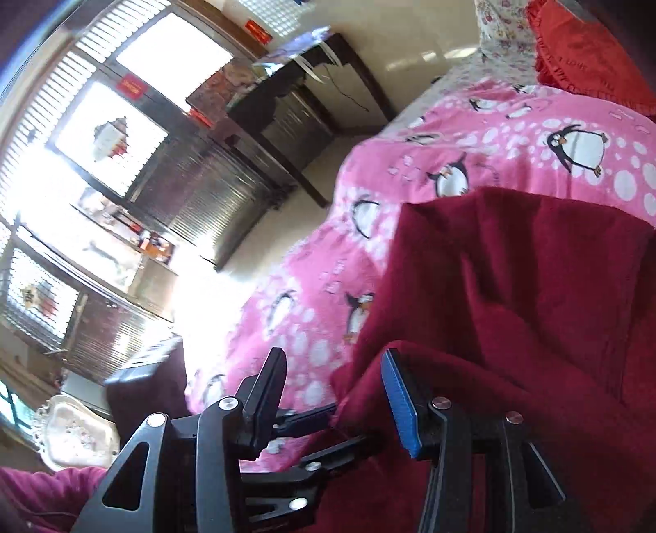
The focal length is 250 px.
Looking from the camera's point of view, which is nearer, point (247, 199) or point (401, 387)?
point (401, 387)

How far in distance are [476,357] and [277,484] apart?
12.5 cm

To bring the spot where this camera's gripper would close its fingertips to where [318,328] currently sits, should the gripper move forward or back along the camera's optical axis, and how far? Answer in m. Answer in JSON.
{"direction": "forward", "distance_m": 0.090}

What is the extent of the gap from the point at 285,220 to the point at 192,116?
1215 millimetres

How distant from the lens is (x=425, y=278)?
5.62 inches

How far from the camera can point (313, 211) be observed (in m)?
1.525

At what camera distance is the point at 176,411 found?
12.6 centimetres

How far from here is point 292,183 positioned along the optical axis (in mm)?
1892

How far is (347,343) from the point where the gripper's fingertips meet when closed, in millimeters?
71

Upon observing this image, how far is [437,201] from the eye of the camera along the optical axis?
0.150 metres

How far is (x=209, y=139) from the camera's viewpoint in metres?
1.610

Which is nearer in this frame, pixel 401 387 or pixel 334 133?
pixel 401 387

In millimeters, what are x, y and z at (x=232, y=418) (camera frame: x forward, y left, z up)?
(71, 32, -42)

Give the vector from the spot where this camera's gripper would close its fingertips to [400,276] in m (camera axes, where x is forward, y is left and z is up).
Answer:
(0.017, -0.041, 0.045)

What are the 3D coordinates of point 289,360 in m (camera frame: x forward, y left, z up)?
(0.229, 0.038, -0.065)

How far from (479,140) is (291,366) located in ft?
0.909

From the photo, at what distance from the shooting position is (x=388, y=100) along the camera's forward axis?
1.258 m

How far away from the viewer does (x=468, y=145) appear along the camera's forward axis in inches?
7.01

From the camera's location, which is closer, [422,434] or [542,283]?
[422,434]

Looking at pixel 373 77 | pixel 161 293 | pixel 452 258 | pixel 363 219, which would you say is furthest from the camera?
pixel 161 293

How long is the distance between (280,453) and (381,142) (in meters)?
0.353

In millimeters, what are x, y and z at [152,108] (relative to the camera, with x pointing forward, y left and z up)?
(1177, 1353, 1398)

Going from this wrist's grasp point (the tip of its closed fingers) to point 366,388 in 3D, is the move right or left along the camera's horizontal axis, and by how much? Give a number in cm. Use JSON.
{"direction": "right", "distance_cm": 2.1}

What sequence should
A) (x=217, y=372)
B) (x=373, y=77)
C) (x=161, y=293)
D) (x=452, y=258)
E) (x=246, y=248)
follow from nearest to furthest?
(x=452, y=258) < (x=217, y=372) < (x=373, y=77) < (x=246, y=248) < (x=161, y=293)

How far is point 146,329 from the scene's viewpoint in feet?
7.472

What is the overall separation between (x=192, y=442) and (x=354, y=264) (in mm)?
195

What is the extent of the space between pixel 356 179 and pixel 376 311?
19.0cm
